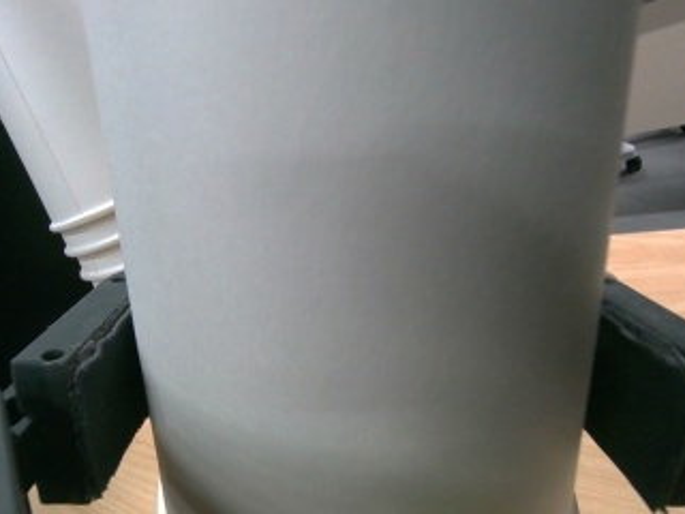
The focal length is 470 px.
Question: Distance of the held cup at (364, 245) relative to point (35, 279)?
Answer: ~1506 mm

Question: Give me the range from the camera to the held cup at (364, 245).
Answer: ~52 mm

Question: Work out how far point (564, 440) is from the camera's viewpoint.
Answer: ~71 mm

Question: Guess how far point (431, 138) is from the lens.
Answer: ~49 mm

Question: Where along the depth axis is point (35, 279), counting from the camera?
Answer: ~1272 mm

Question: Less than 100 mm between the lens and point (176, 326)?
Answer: yes

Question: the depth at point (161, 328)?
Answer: ~63 mm

